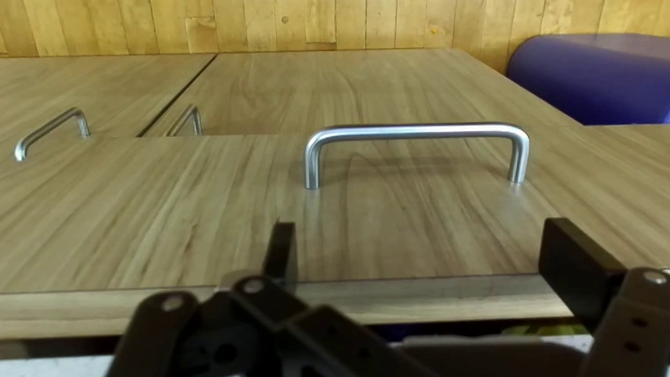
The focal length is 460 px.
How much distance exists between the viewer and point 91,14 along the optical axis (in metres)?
0.829

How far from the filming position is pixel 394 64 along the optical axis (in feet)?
2.401

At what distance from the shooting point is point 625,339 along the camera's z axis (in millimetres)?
89

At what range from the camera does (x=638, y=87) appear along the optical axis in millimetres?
527

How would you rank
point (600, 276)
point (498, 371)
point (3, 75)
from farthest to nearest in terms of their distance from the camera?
point (3, 75) → point (600, 276) → point (498, 371)

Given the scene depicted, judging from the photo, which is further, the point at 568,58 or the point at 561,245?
the point at 568,58

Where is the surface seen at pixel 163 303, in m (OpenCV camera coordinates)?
(-0.041, 0.027, 0.108)

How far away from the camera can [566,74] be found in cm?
67.8

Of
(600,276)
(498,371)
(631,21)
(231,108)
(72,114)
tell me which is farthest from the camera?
(631,21)

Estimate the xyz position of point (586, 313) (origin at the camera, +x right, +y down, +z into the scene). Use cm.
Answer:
(7.3, 3.6, 13.4)

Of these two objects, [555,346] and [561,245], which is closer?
[555,346]

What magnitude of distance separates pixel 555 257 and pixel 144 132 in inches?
15.91

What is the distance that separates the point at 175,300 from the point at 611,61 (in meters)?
0.673

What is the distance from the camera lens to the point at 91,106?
1.699 feet

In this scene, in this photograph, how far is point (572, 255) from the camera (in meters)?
0.140

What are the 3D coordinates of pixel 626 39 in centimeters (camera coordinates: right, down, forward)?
(48.0, -24.5, 76.3)

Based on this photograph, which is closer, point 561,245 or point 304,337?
point 304,337

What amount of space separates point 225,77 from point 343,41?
0.288 m

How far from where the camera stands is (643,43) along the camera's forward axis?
70.1 centimetres

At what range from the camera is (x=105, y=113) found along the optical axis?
1.627ft

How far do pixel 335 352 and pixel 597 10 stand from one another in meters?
0.984

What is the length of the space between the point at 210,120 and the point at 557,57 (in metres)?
0.559

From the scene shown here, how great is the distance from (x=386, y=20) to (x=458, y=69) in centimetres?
21.7
